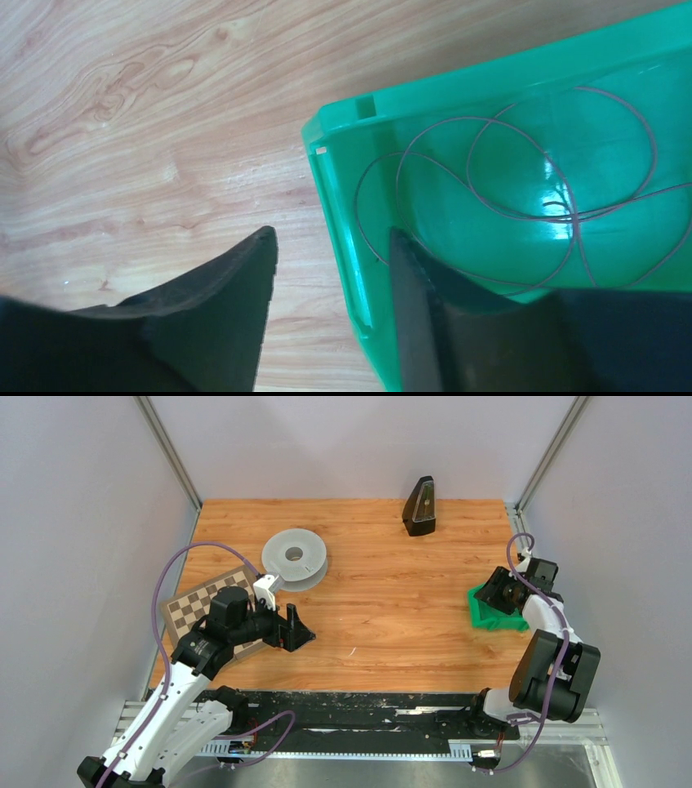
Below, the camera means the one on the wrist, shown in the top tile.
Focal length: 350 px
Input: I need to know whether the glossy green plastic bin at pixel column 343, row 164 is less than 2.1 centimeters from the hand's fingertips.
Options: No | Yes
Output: No
